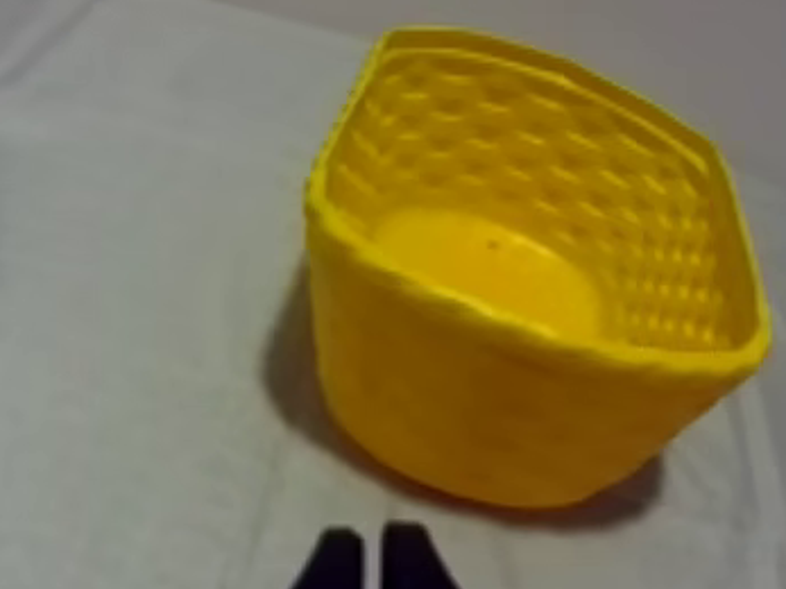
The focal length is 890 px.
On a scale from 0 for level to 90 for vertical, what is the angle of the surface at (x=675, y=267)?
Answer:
about 76 degrees
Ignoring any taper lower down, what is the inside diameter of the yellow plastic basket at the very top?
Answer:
about 216 mm
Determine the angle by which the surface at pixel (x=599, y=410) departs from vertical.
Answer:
about 7 degrees
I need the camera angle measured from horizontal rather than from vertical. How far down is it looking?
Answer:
about 39 degrees
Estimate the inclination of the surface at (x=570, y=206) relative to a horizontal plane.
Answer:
about 78 degrees
